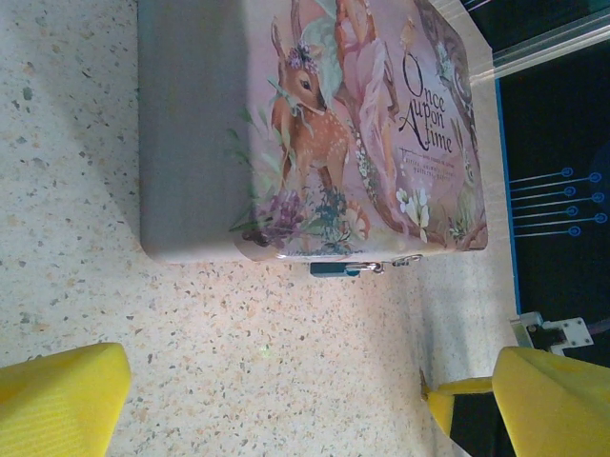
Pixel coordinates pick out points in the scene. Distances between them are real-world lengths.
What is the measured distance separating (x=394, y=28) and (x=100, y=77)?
0.159 meters

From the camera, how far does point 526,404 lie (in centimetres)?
8.0

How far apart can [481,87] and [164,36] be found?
2.079ft

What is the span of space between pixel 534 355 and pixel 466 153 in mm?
225

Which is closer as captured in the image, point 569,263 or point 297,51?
point 297,51

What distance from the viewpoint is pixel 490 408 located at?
29.5cm

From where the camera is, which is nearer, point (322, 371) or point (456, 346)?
point (322, 371)

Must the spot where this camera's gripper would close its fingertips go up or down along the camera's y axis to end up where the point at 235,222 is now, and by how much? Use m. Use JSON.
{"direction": "up", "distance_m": 0.036}

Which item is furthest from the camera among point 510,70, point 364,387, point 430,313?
point 510,70

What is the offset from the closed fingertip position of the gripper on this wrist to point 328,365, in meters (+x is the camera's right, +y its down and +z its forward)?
(0.015, 0.064, 0.171)

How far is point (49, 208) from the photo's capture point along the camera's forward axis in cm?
15.0

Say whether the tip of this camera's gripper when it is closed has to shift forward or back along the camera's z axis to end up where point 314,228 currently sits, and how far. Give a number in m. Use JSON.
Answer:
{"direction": "forward", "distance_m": 0.045}

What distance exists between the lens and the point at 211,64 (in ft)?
0.450

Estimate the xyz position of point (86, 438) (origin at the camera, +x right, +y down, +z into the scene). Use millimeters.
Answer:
(-46, 44, 77)

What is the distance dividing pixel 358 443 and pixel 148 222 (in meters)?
0.228

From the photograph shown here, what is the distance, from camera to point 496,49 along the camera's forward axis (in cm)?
75.2

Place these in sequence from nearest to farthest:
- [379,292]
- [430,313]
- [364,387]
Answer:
1. [364,387]
2. [379,292]
3. [430,313]

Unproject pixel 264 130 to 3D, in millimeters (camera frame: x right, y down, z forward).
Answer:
(-14, -33, 126)

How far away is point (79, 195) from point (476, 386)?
1.155 ft

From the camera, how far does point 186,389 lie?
0.184 metres

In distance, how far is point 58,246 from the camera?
0.495 feet

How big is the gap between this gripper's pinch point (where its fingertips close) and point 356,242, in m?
0.074

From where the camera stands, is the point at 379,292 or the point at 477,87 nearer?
the point at 379,292

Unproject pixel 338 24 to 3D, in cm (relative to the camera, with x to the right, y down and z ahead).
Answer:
(1.6, -9.3, 16.9)

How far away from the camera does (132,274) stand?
0.172 meters

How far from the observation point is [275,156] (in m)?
0.128

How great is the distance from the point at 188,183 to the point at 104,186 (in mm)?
49
